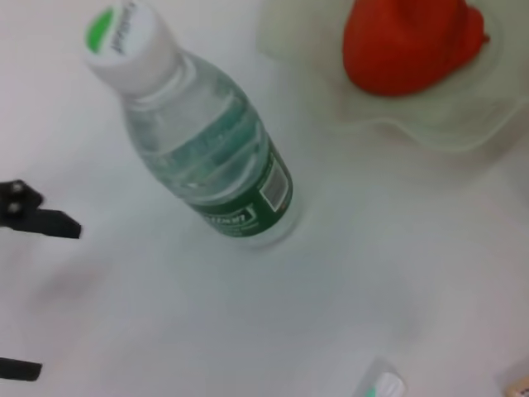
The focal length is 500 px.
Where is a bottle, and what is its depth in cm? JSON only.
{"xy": [207, 157], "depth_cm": 22.3}
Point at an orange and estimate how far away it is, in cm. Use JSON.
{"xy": [409, 41], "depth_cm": 29.5}
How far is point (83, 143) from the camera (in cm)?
40.0
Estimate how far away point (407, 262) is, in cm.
29.3
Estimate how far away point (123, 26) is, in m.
0.179
